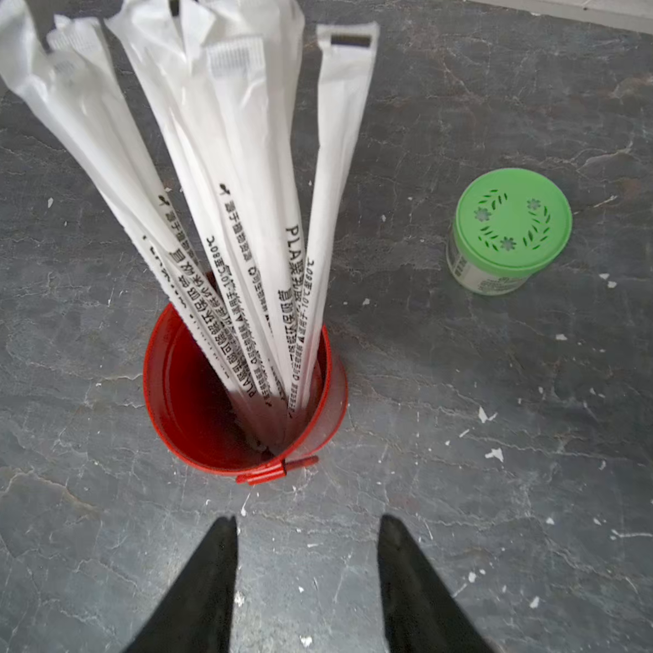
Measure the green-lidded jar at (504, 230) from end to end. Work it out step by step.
True size ≈ 6.8 cm
Endpoints: (469, 185), (537, 272)
Size in pixels = √((537 - 469)² + (272 - 185)²) = 110 px
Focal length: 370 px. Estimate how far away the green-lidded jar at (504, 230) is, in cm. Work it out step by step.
Distance = focal length · true size / size in pixels = 370 · 6.8 / 110 = 22.9 cm
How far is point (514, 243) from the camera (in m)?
0.233
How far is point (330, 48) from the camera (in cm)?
9.6
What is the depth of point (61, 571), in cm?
28.1
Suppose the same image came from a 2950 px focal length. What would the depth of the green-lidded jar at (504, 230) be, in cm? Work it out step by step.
Distance = focal length · true size / size in pixels = 2950 · 6.8 / 110 = 182.4 cm
